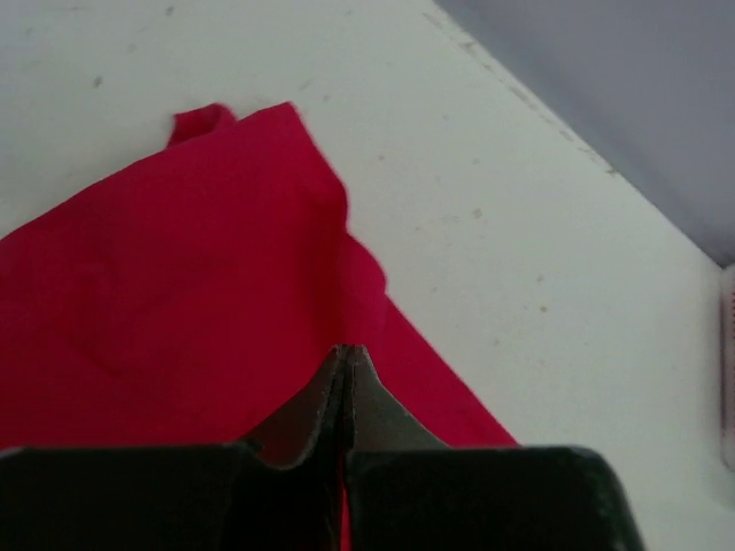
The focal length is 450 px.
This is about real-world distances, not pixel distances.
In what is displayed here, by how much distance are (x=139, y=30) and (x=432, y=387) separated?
0.902ft

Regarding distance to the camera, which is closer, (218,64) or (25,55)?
(25,55)

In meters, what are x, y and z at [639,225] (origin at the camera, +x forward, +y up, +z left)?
(0.521, 0.063, -0.310)

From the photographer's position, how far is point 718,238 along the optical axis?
2.016 feet

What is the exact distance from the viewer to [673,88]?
0.420 meters

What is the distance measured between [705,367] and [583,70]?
0.409m

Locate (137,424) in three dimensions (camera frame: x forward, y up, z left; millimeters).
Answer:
(206, -67, 110)

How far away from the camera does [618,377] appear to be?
0.447 m

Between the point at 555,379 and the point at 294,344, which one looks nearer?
the point at 294,344

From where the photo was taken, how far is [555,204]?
1.412 ft

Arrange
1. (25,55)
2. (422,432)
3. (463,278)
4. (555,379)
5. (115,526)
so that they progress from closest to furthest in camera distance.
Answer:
(115,526), (422,432), (25,55), (463,278), (555,379)

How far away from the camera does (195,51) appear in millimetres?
254

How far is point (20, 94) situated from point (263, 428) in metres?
0.218

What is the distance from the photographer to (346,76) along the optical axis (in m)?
0.312

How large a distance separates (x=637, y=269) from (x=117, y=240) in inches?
20.16

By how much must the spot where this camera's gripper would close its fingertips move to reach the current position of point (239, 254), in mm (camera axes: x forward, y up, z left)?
(95, 38, 65)

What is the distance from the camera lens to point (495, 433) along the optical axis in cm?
33.3

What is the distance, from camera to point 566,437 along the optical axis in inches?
15.22

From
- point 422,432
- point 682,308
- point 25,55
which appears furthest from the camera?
point 682,308

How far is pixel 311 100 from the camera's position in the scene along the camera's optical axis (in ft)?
0.962

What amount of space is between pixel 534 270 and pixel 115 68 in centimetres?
33.9

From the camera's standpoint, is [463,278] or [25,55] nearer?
[25,55]

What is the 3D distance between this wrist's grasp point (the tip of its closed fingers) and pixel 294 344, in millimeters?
114

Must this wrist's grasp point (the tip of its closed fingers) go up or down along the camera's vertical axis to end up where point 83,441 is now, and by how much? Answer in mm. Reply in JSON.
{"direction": "down", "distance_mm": 46}

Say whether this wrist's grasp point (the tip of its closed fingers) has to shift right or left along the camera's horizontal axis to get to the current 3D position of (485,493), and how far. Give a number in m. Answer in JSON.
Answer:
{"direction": "right", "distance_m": 0.016}

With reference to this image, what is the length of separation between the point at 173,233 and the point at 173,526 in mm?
215

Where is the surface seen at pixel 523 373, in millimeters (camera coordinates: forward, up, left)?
(367, -78, -122)
